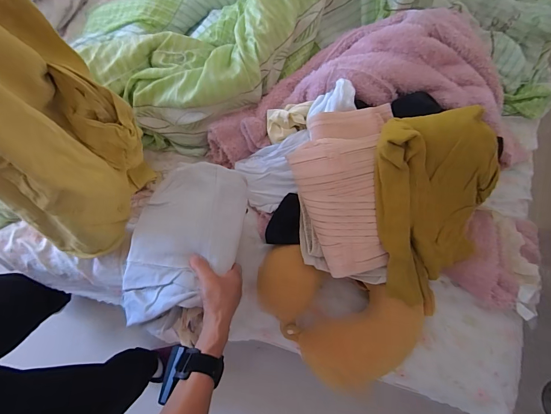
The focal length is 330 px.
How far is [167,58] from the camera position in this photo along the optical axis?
0.714 m

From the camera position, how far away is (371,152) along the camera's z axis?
1.878ft

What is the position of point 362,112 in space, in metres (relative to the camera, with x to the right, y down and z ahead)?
(0.152, -0.166, 0.582)

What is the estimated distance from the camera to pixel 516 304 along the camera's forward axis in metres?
0.631

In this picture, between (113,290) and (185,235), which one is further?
(113,290)

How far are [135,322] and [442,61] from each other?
754 mm

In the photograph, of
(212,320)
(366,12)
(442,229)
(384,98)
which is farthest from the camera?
(366,12)

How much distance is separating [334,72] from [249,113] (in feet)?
0.641

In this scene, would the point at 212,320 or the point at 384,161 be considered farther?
the point at 384,161

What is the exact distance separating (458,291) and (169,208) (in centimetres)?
58.5

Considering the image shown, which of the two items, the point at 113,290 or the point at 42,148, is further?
the point at 113,290

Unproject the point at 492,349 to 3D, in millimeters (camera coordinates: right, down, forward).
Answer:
(399, 261, 610)

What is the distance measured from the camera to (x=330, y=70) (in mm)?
645

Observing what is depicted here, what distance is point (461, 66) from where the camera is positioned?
27.57 inches

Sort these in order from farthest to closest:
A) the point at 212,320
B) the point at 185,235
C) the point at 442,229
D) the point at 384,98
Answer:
the point at 384,98, the point at 442,229, the point at 185,235, the point at 212,320

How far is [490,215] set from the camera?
681mm

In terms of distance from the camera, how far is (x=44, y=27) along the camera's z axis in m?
0.454

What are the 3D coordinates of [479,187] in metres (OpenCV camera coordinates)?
(0.358, -0.034, 0.584)

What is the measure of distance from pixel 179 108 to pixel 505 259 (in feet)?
2.371

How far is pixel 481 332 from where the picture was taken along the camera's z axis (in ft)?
2.061

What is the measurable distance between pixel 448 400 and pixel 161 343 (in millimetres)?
813

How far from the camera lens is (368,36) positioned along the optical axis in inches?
26.88

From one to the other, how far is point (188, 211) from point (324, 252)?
0.785ft
